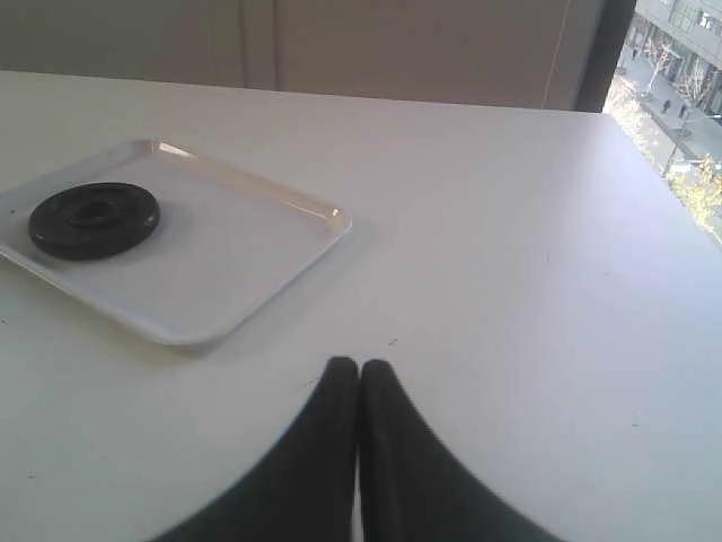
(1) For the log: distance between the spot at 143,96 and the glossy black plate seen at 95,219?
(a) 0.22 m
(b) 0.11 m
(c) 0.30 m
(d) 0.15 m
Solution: (c)
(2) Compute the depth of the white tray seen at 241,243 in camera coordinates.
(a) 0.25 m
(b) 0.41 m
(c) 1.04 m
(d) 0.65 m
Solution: (b)
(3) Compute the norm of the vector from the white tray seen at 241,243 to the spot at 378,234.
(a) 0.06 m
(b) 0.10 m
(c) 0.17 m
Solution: (b)
